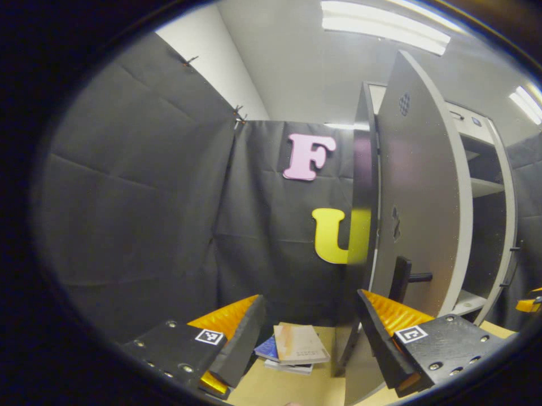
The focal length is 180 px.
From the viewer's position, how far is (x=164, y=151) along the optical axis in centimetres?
69.0

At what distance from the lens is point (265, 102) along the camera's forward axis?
2.20 m

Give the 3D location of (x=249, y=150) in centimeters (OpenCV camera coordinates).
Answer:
(-14.7, -37.6, 109.4)

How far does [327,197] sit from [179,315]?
3.538 ft

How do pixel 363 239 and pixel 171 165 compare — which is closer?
pixel 363 239

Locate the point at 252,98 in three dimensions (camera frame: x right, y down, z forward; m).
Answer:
(-0.285, -1.423, 1.834)

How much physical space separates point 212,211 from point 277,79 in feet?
6.22

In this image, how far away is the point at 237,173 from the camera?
1.06 m

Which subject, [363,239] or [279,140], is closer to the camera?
[363,239]

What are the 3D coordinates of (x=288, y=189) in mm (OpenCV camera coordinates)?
(99, -89, 1009)

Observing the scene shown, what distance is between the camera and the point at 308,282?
88.9 cm

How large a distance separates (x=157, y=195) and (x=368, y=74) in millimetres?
2239

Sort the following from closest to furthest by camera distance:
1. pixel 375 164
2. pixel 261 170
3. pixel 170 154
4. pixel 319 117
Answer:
pixel 375 164 → pixel 170 154 → pixel 261 170 → pixel 319 117

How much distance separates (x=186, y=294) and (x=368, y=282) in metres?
0.82

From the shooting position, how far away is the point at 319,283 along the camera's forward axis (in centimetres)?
87.6

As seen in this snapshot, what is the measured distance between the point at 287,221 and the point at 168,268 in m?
0.68

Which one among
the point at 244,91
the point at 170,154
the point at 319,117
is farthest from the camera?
the point at 319,117

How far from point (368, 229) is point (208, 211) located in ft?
2.76

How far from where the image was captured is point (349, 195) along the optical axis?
3.111ft

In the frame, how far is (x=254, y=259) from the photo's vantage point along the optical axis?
94.5cm

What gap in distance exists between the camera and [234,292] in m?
0.90

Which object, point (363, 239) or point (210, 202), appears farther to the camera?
point (210, 202)

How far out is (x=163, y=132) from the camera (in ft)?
2.17
